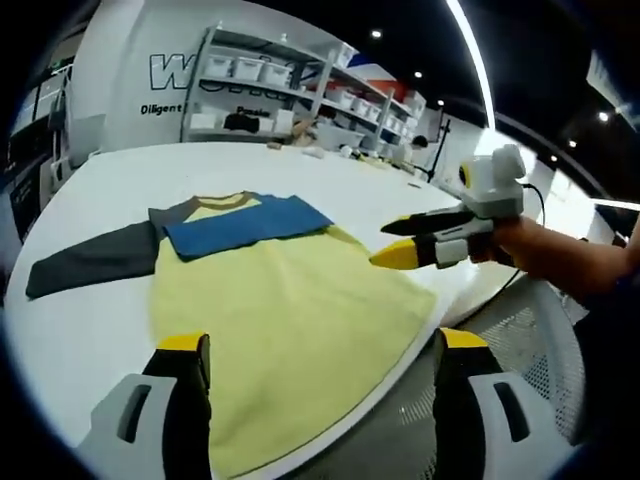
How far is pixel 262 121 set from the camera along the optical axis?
202.4cm

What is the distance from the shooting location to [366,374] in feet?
0.59

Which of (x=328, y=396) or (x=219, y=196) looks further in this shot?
(x=219, y=196)

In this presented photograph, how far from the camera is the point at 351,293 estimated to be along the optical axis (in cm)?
28.0

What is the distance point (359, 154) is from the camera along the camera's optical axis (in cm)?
143.7

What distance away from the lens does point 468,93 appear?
3.15 metres

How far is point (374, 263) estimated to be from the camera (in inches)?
8.25

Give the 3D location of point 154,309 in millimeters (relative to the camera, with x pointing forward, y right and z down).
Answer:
(159, -176, 72)

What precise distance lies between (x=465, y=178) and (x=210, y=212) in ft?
1.28

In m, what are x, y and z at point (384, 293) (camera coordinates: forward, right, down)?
(0.297, 0.088, 0.078)

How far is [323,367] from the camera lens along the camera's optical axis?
7.02 inches

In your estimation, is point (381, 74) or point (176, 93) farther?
point (381, 74)

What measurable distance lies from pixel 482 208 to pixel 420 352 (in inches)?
7.14

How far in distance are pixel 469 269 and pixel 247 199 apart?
0.56 metres

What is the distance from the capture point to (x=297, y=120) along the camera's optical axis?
7.794 ft

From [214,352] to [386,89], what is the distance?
5.10m

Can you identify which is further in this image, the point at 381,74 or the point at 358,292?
the point at 381,74

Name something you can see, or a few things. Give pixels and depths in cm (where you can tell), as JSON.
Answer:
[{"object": "white table", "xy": [90, 330]}, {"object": "blue sleeve", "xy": [245, 224], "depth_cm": 33.8}, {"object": "mesh-backed chair", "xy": [530, 350]}, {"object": "long-sleeved shirt", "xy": [290, 320], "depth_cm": 21.7}, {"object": "grey sleeve", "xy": [90, 258]}]
